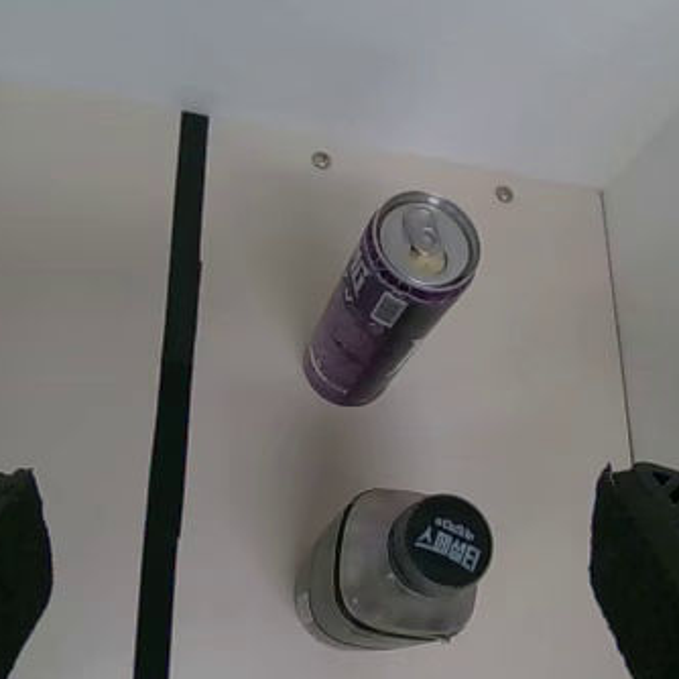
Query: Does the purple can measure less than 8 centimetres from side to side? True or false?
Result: true
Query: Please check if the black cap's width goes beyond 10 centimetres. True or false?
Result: false
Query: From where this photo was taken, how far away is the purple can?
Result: ~37.7 centimetres
